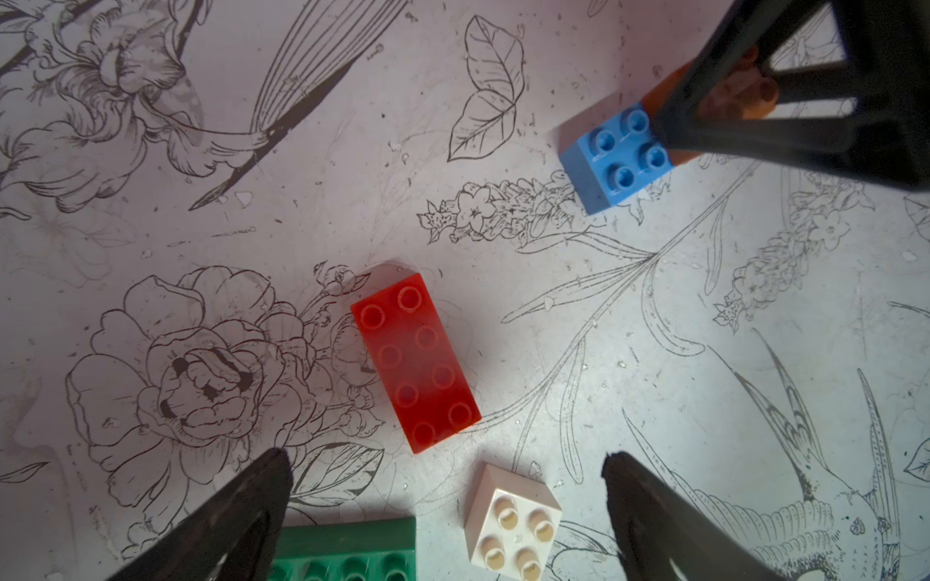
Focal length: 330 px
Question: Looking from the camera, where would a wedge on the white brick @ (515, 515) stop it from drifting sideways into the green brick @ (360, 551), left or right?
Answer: left

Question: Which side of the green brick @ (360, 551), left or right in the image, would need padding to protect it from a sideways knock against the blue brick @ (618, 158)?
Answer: right

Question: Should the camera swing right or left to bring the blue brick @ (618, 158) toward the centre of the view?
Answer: right

